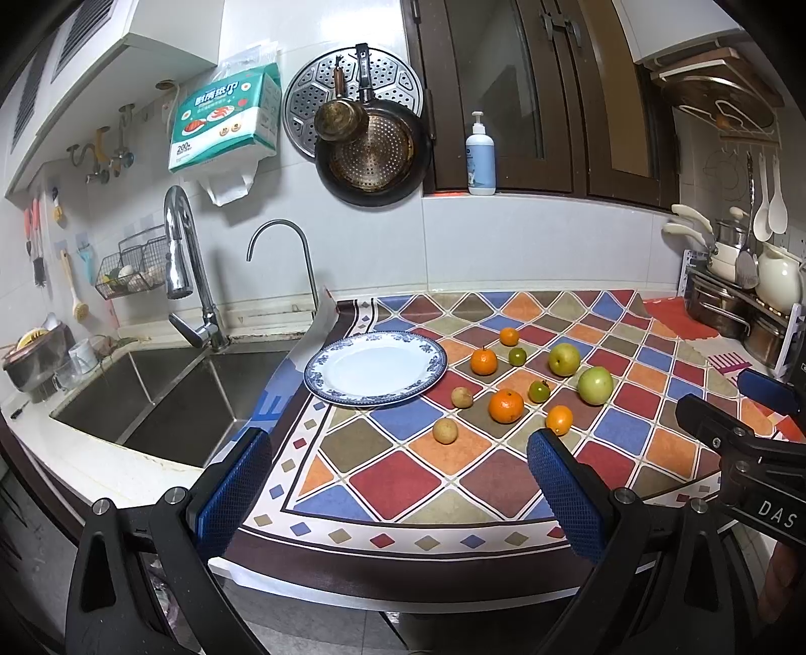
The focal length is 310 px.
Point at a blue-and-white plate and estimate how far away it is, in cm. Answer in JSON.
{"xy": [371, 369], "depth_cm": 47.9}
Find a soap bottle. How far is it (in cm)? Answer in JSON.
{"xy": [479, 148], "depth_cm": 52.4}
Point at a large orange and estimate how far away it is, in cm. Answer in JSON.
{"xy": [505, 408], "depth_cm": 33.4}
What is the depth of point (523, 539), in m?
0.206
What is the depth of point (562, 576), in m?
0.165
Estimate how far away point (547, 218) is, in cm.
57.5
